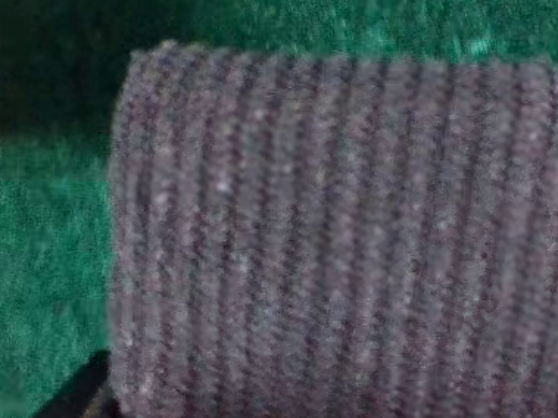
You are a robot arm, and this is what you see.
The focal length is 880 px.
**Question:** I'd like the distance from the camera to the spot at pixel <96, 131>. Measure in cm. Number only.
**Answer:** 27.3

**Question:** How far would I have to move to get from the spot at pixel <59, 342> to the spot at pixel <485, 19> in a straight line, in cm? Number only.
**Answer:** 16.7

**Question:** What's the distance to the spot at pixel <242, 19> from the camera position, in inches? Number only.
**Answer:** 10.2

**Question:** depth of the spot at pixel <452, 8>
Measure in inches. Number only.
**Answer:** 9.9

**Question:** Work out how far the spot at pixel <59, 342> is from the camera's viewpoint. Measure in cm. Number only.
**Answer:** 29.2

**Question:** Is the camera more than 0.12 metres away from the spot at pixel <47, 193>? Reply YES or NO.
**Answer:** YES

